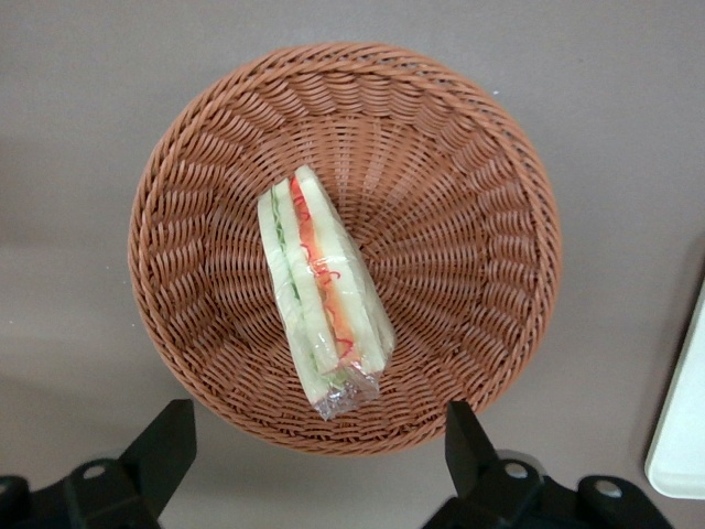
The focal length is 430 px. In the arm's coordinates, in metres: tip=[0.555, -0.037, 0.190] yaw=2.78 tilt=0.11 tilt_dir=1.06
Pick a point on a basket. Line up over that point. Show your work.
Basket: at (463, 220)
Going straight down, the gripper lands at: (334, 328)
Offset right in the image ≈ 0.092 m
Offset up in the image ≈ 0.042 m
Image right, in the arm's axes = (cos(yaw), sin(yaw)) = (cos(2.78), sin(2.78)) = (-0.935, 0.354)
Image up, in the arm's axes = (-sin(yaw), cos(yaw)) = (-0.354, -0.935)
Move = offset right × image right + offset up × image up = 0.092 × (-0.935, 0.354) + 0.042 × (-0.354, -0.935) = (-0.101, -0.007) m
Target = tip + move = (0.555, -0.037) + (-0.101, -0.007) = (0.454, -0.044) m
Length of the move = √((-0.101)² + (-0.007)²) = 0.101 m
Lined up before moving (within 0.02 m)? 0.101 ≥ 0.02, so no
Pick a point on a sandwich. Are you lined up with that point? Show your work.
Sandwich: at (322, 299)
Going straight down, the gripper lands at: (334, 328)
Offset right in the image ≈ -0.007 m
Offset up in the image ≈ 0.012 m
Image right, in the arm's axes = (cos(yaw), sin(yaw)) = (cos(2.78), sin(2.78)) = (-0.935, 0.354)
Image up, in the arm's axes = (-sin(yaw), cos(yaw)) = (-0.354, -0.935)
Move = offset right × image right + offset up × image up = -0.007 × (-0.935, 0.354) + 0.012 × (-0.354, -0.935) = (0.002, -0.014) m
Target = tip + move = (0.555, -0.037) + (0.002, -0.014) = (0.557, -0.051) m
Length of the move = √(0.002² + (-0.014)²) = 0.014 m
Lined up (within 0.02 m)? 0.014 < 0.02, so yes
